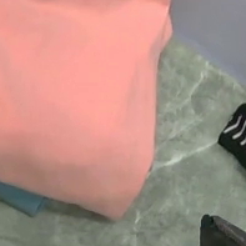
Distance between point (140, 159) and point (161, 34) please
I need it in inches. distance from point (140, 159) to point (161, 34) is roughly 4.2 inches
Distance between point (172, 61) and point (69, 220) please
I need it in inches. distance from point (172, 61) to point (69, 220) is roughly 7.5 inches
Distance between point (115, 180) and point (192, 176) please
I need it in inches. distance from point (115, 180) to point (192, 176) is roughly 4.5 inches
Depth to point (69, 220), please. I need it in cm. The z-distance from the camera to point (69, 220) is 37.3 centimeters.
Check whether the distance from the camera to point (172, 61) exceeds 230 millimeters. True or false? true
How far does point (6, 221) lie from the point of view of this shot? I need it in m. Along the camera's viewing axis, point (6, 221) is 0.351 meters out.
